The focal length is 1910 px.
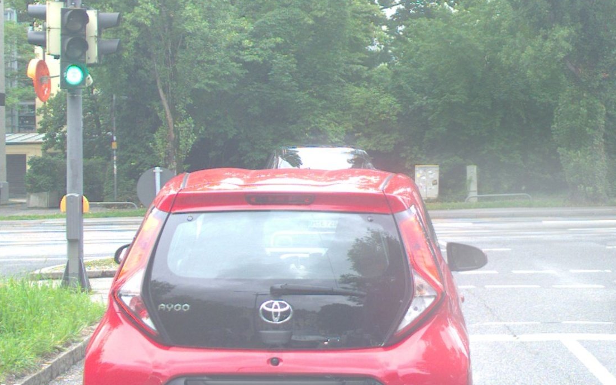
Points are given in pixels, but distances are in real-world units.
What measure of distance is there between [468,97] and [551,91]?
254 cm

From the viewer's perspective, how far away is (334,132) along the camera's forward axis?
190 ft

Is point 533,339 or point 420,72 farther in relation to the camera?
point 420,72

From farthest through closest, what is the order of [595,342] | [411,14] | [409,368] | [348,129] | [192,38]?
[411,14] > [348,129] > [192,38] > [595,342] > [409,368]

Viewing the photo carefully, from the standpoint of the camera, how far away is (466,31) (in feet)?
191

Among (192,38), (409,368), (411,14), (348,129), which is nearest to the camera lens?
(409,368)

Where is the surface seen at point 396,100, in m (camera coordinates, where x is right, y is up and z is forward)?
(2.75, 2.85, 59.69)

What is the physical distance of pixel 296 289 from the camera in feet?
27.6

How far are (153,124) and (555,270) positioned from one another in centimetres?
3528

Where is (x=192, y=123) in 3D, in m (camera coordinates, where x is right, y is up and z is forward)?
(-3.14, 1.88, 52.47)

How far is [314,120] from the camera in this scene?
62.6 m

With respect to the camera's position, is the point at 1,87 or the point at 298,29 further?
the point at 1,87

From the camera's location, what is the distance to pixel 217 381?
7.55 m

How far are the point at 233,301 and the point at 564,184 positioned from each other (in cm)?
5384

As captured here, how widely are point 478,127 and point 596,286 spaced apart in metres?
36.9

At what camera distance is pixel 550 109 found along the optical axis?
2279 inches

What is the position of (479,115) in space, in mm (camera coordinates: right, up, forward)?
(5216, 2318, 58001)

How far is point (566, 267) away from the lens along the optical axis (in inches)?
967

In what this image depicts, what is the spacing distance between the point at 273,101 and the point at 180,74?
20.2 feet

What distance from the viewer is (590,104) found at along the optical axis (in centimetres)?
5146

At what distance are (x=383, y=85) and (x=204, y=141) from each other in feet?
31.6

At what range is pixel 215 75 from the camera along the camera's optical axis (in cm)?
5612

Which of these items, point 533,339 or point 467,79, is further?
point 467,79
